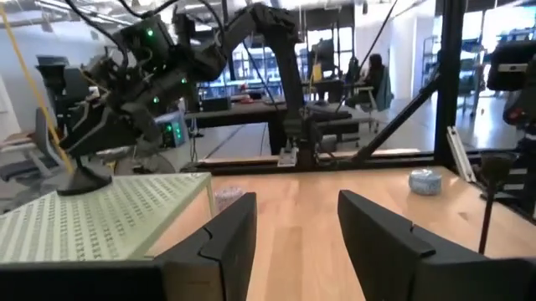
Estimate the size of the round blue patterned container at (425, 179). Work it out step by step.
Actual size ≈ 5.6 cm
Edges: (425, 169), (425, 195)
Size in pixels = 195 - 169 = 26 px
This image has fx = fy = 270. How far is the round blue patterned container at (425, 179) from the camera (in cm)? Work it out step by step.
Distance from the camera = focal length × actual size / size in pixels = 270 × 5.6 / 26 = 58.2 cm
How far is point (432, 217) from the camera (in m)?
0.48
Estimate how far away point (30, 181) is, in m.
2.73
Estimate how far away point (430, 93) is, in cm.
67.6
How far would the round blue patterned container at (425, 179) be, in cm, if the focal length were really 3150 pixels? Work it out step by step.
Distance from the camera = focal length × actual size / size in pixels = 3150 × 5.6 / 26 = 678.5 cm
